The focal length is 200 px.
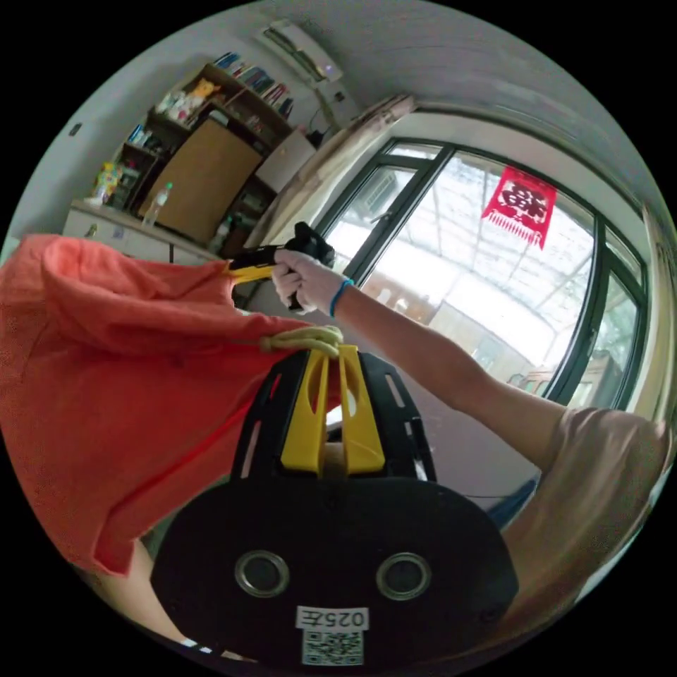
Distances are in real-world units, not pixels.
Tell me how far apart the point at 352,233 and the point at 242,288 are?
0.939 meters

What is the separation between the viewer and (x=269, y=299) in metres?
1.235

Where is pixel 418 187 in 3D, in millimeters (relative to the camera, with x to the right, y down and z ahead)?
(553, -1156, 1106)

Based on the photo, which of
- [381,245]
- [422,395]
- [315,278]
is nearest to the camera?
[315,278]

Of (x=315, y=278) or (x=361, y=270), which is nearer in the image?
(x=315, y=278)

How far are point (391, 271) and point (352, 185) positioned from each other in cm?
93.9

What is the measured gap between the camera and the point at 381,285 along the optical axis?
4.187ft

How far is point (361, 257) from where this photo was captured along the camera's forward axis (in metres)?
1.276

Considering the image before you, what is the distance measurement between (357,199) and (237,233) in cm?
106.8

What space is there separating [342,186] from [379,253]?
0.798m

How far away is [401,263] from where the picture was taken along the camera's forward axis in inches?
48.27

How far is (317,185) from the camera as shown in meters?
0.933

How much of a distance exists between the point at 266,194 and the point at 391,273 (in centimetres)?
108.9

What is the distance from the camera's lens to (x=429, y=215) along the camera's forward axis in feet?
3.747

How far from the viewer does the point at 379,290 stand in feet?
4.213

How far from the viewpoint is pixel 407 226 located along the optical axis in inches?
47.68

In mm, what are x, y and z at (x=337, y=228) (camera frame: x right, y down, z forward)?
(-46, -1000, 1513)

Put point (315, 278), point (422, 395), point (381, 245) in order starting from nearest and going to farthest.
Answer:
point (315, 278), point (422, 395), point (381, 245)

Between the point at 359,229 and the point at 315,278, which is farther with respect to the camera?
the point at 359,229

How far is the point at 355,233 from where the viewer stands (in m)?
1.425

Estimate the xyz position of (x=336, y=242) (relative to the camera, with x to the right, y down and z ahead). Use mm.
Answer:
(-55, -838, 1489)

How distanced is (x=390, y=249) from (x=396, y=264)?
0.131 m

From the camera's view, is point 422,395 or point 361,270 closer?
point 422,395
